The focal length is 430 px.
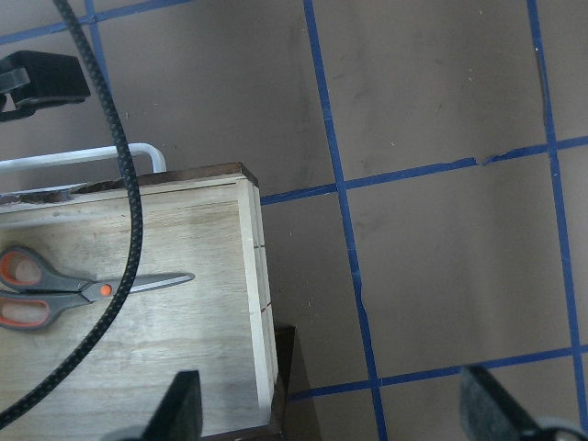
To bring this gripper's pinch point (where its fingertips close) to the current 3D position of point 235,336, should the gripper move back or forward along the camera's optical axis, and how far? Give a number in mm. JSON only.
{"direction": "forward", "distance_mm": 226}

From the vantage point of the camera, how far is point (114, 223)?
0.401m

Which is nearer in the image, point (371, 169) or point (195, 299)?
point (195, 299)

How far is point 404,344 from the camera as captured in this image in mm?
504

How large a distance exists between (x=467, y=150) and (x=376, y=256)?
0.157m

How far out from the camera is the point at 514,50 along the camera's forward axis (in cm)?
46.3

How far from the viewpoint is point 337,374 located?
0.511 metres

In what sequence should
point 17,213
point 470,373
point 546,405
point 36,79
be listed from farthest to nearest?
point 546,405
point 17,213
point 36,79
point 470,373

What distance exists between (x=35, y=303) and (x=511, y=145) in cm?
51.6

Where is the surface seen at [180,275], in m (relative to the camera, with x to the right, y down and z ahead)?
(-0.105, 0.049, 0.392)

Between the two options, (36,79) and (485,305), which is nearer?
(36,79)

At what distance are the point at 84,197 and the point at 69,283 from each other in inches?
3.78

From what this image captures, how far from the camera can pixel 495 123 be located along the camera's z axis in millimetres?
472

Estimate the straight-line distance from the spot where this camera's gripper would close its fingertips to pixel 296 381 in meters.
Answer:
0.379

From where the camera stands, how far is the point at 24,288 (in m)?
0.395

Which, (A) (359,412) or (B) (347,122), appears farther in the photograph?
(A) (359,412)

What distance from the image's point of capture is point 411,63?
46.9 centimetres

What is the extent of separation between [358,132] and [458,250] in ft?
0.580

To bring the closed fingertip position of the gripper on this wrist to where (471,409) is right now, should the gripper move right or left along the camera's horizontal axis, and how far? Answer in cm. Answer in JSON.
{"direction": "right", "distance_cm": 4.4}

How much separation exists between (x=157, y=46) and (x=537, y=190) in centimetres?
45.7

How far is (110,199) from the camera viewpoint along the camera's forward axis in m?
0.355

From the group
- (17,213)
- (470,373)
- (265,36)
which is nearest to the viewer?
(470,373)

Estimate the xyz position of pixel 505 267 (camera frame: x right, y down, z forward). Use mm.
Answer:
(242, 52, 489)

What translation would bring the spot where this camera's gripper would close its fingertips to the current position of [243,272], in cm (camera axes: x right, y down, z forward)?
(-5.9, -1.2, 22.8)

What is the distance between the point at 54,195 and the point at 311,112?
0.892ft

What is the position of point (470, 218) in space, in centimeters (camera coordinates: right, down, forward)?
(20.0, -0.5, 48.5)

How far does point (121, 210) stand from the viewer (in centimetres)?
38.1
